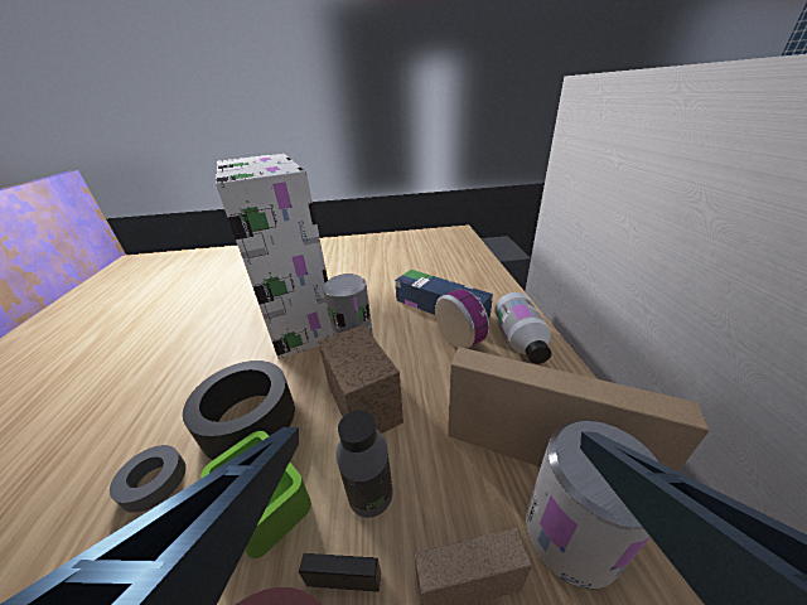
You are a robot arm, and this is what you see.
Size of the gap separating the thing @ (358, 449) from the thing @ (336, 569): 4.0 cm
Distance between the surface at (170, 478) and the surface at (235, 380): 11.5 cm
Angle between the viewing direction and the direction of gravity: 57 deg
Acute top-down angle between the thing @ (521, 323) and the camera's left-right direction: 88 deg
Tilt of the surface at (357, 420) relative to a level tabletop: 0 deg
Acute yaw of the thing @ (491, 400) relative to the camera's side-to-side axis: 23 deg
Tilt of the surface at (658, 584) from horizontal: 0 deg
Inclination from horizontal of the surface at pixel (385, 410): 90 deg
